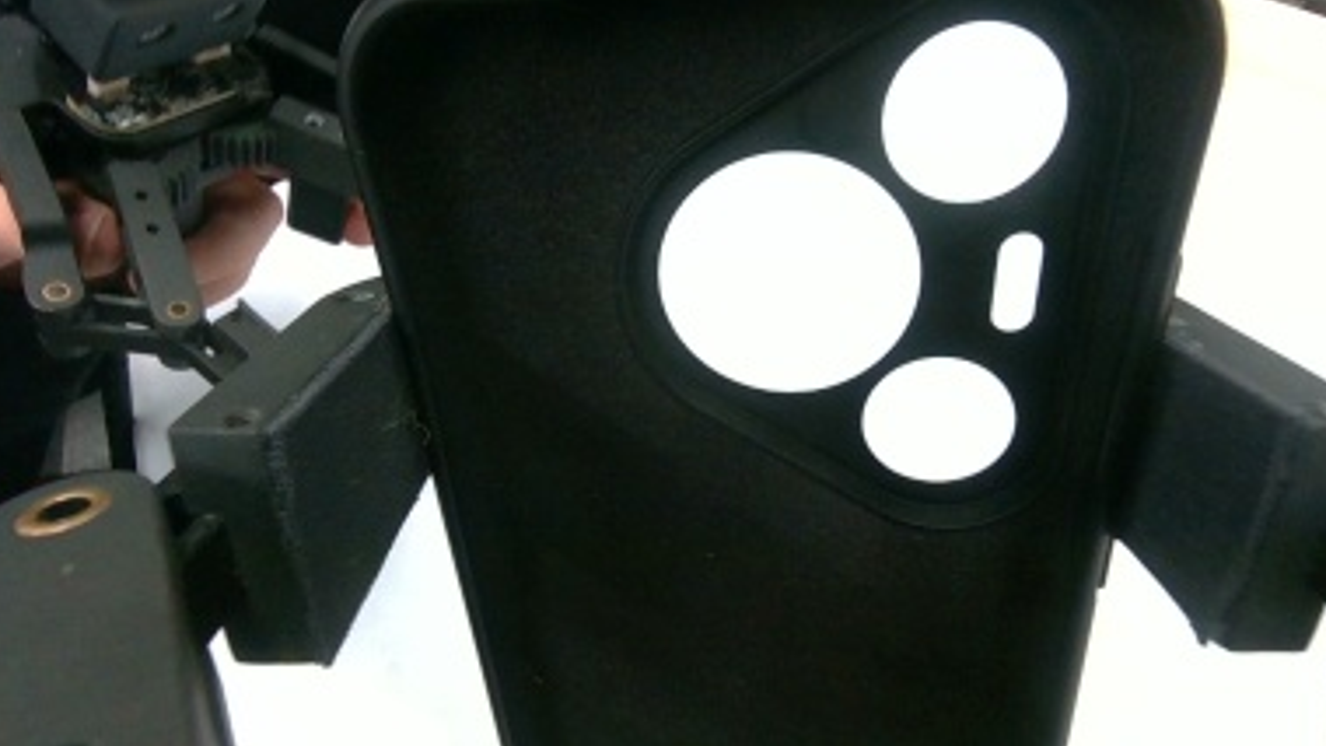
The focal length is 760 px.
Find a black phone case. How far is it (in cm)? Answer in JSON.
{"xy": [739, 593], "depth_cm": 9.5}
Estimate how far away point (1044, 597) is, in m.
0.089
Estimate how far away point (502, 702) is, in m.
0.104
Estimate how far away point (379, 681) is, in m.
0.257
